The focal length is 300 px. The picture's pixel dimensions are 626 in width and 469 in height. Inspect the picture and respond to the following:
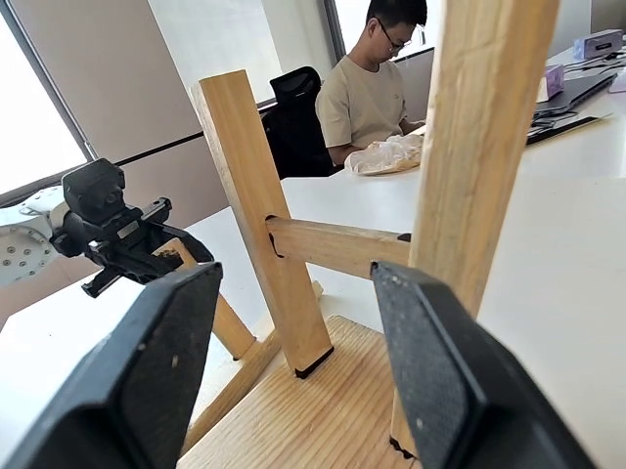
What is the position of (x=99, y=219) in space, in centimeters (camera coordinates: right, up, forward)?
(-17.9, 2.9, 26.0)

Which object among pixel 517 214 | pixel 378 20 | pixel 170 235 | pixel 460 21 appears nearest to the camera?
pixel 460 21

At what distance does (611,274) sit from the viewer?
0.779 ft

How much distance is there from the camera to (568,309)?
22.3 centimetres

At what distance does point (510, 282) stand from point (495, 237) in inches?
8.29

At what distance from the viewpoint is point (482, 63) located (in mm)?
72

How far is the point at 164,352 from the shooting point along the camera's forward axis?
2.63 inches

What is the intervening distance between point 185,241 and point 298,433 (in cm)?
17.7

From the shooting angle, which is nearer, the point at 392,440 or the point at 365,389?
the point at 392,440

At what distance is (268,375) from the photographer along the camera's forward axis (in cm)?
23.4

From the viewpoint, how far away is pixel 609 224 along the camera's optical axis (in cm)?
28.8

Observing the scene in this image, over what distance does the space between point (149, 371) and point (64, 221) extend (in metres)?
0.316

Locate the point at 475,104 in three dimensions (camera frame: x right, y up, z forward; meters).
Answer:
(0.044, 0.038, 0.077)

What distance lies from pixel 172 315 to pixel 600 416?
225 millimetres

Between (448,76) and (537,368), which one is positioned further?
(537,368)

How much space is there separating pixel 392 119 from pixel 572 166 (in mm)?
918

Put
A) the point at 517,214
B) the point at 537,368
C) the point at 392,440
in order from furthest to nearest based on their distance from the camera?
1. the point at 517,214
2. the point at 537,368
3. the point at 392,440

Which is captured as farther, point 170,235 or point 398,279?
point 170,235

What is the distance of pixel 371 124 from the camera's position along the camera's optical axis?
3.912 feet

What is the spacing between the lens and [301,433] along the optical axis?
7.29 inches

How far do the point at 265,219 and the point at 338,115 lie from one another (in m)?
1.087

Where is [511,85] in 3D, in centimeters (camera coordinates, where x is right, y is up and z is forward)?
(5.2, 4.2, 7.4)

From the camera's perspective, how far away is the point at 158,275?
0.807 feet
